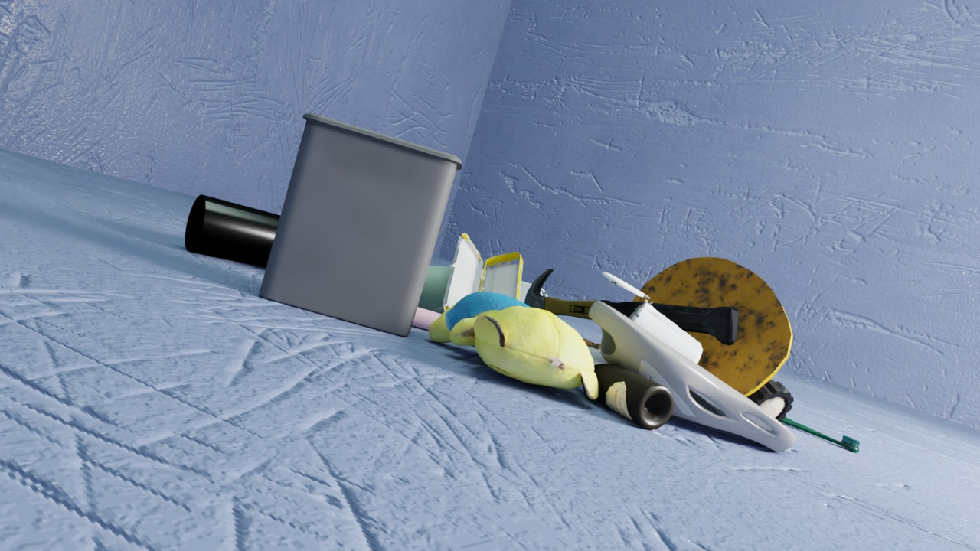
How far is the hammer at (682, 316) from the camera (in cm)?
98.6
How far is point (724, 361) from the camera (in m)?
0.91
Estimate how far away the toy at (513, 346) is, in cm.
78.5
